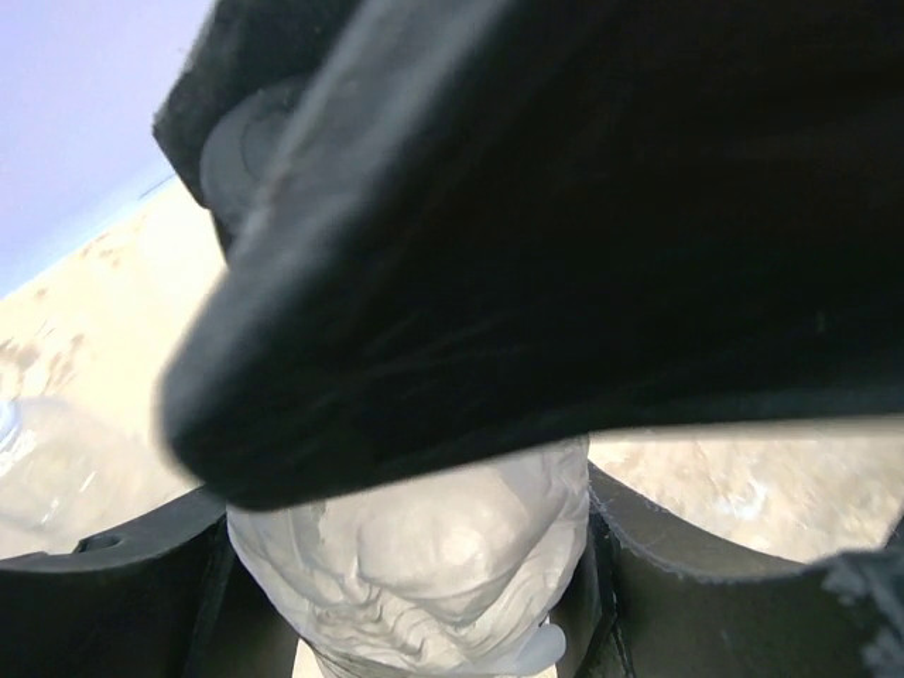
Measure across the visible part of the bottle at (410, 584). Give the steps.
Actual size ≈ 4.7 cm
Opposite edges: (279, 611), (582, 551)
Size in the image = √((582 − 279)² + (611 − 551)²) = 309 px
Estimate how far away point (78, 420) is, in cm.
28.9
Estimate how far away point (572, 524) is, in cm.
8.5
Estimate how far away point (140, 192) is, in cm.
59.8
